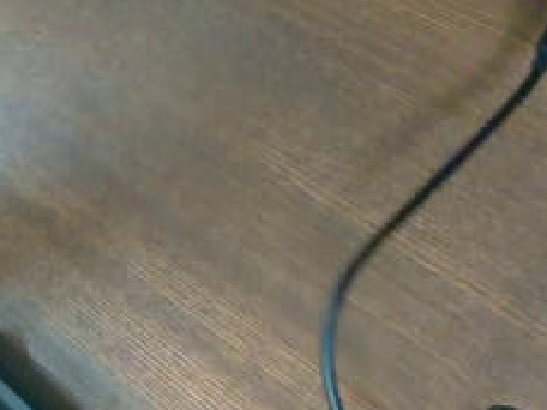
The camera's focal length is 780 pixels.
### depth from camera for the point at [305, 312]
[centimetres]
35.2 cm

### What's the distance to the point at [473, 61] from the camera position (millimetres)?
358 mm

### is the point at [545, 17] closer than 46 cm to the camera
yes

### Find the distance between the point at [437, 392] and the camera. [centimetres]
33.5 cm

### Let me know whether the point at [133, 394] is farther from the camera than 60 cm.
no

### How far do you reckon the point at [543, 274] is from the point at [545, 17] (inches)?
4.3 in

